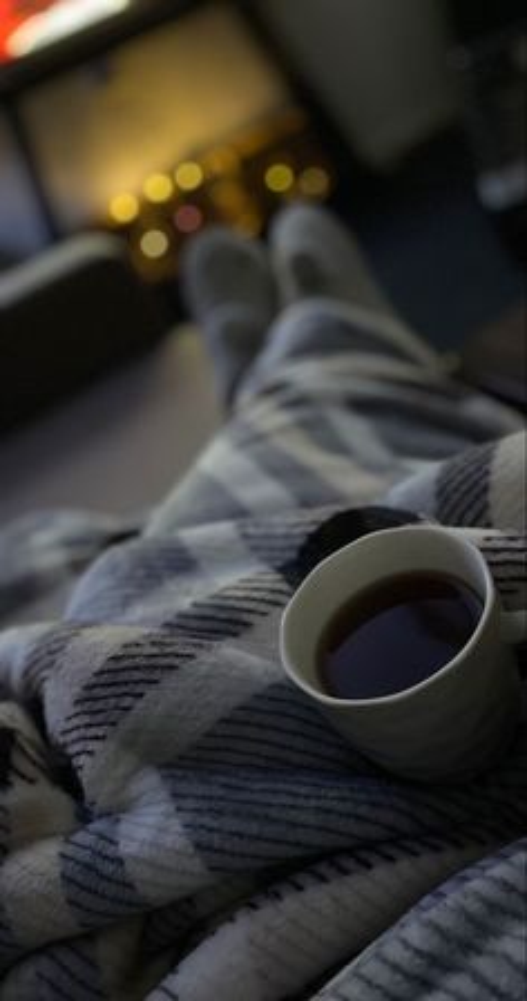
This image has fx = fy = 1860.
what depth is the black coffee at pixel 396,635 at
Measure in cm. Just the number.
76.8
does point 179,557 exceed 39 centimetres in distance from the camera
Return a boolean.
True
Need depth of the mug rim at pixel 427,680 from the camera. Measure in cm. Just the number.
71.9
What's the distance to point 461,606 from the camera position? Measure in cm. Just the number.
76.1
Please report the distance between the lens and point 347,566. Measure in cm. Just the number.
78.1
